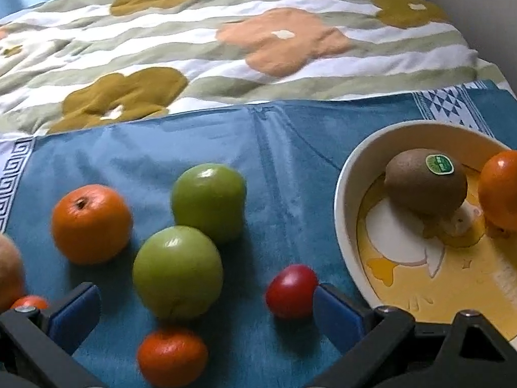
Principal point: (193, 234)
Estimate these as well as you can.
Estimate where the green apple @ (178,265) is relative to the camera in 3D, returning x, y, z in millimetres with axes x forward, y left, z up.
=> (203, 14, -36)
